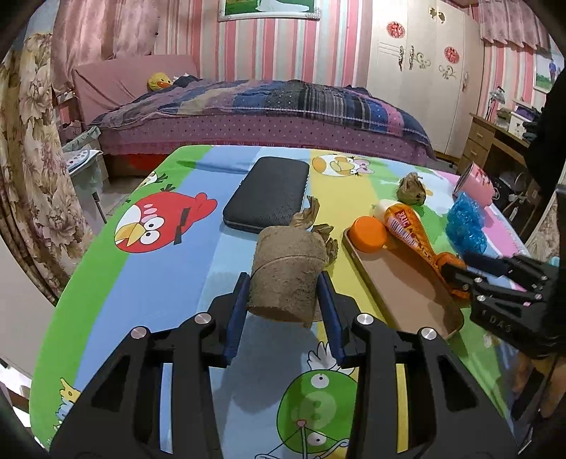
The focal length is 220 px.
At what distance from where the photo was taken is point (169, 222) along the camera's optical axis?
0.23 m

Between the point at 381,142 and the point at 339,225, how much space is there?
0.90m

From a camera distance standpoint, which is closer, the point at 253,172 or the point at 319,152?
the point at 253,172

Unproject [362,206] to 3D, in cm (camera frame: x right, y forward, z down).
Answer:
(10.5, 27.3, -2.4)

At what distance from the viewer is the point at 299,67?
7.544 feet

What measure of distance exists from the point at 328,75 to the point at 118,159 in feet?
8.45

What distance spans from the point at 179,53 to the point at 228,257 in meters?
3.19

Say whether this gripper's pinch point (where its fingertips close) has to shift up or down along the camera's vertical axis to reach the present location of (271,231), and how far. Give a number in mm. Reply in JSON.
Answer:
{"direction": "up", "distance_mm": 31}

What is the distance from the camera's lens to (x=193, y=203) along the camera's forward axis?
0.26 meters

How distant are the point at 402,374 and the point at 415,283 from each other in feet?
0.31

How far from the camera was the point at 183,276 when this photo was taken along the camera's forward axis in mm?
178

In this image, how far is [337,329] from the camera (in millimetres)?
73

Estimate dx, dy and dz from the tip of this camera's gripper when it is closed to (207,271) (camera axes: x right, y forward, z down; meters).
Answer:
(-0.067, 0.054, 0.007)

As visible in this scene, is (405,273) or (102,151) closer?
(405,273)

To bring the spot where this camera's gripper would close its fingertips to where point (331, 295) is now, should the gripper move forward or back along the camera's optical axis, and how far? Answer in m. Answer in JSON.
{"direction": "back", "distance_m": 0.038}

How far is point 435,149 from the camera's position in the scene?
83.09 inches

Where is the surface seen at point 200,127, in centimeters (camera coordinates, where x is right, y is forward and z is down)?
(-42.7, 99.8, -50.6)

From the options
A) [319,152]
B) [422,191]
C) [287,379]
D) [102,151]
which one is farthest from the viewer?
[102,151]

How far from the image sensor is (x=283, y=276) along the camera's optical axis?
11.1 centimetres

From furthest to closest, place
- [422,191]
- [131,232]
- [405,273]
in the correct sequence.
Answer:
[422,191] → [131,232] → [405,273]

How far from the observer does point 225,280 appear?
7.05 inches

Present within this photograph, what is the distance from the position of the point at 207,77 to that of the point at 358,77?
6.773 ft

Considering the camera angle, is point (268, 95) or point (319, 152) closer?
point (319, 152)

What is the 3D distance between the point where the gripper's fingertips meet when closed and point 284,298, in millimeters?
24

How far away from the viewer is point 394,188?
1.028ft

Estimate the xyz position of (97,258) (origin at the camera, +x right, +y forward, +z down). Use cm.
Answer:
(-20.9, 17.8, 3.9)

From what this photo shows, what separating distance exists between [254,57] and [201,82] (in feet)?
2.65
